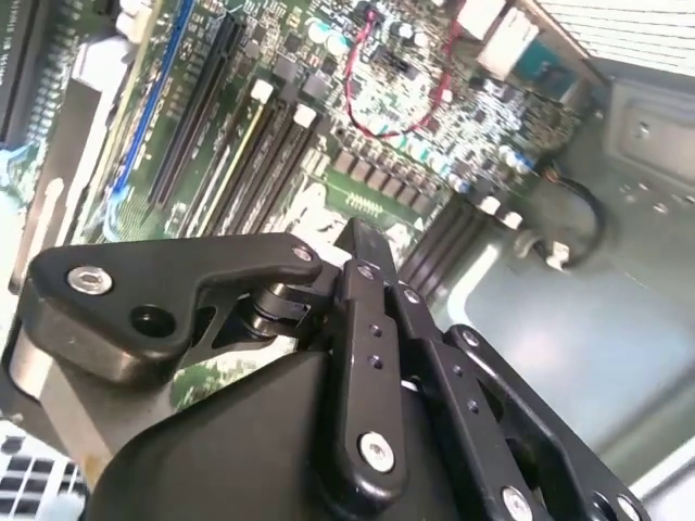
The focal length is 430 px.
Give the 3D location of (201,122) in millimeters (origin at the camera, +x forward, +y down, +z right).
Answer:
(191, -62, -65)

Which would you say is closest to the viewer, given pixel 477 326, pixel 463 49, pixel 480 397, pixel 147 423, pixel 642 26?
pixel 147 423

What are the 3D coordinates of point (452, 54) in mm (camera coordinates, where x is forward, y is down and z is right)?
(203, -98, 50)

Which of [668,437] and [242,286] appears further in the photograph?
[668,437]

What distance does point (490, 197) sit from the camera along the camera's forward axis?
9.64 inches

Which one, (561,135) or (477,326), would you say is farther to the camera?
(477,326)

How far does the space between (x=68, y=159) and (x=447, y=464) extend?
0.419 feet

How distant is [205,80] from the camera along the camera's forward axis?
0.18 metres

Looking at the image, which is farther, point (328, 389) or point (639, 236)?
point (639, 236)

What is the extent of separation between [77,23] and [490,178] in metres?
0.21

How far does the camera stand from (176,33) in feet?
0.55

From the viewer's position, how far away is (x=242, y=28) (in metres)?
0.17

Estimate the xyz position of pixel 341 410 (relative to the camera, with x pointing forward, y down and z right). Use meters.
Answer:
(0.067, 0.023, -0.001)

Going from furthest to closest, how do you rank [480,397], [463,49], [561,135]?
[561,135] → [463,49] → [480,397]

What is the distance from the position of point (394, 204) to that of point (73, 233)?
0.513 ft

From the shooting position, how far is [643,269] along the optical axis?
0.637 ft

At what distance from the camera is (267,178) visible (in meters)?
0.21

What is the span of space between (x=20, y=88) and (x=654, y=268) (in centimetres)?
27.5

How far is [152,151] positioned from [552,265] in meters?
0.21

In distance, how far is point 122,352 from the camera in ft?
0.20

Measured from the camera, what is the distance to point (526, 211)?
0.26 metres

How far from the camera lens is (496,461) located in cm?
7.0
